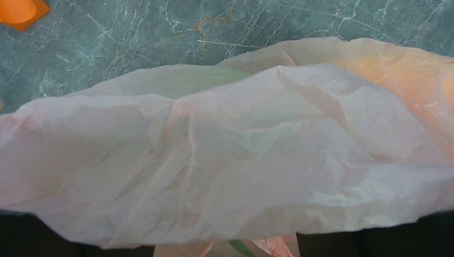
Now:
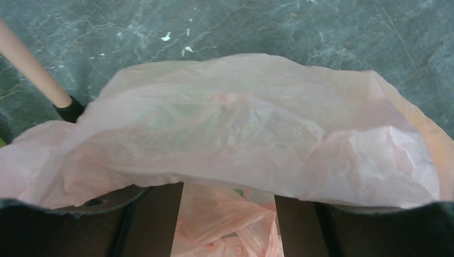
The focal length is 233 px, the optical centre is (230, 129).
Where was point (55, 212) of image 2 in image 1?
on the gripper
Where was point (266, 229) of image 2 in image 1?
out of view
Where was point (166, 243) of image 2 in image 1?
on the gripper
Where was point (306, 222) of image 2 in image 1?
on the gripper
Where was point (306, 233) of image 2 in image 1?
on the gripper
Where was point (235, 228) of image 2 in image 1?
out of view
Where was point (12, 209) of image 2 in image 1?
on the gripper
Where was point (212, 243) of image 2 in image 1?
out of view
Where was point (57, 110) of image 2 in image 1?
out of view
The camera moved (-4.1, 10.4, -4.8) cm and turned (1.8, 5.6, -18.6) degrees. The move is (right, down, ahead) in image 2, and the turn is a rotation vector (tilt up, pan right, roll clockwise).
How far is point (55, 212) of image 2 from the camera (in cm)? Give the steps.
Same point in image 1: it moves with the camera, so can't triangulate
Depth ~ 4.2 cm
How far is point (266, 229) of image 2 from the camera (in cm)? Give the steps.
Same point in image 1: out of view, so can't triangulate
Depth ~ 16.6 cm
